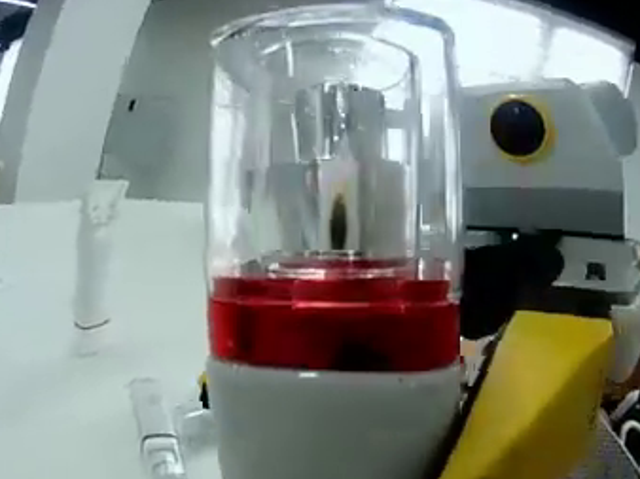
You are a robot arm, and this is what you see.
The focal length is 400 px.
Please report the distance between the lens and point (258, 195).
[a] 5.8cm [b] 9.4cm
a

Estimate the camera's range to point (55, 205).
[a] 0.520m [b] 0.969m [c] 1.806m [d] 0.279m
b

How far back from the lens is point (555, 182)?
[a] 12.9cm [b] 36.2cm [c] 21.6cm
a

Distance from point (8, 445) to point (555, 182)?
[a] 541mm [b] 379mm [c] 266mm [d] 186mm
b

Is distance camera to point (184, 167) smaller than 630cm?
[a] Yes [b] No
a

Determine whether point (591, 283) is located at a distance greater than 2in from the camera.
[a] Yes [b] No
a

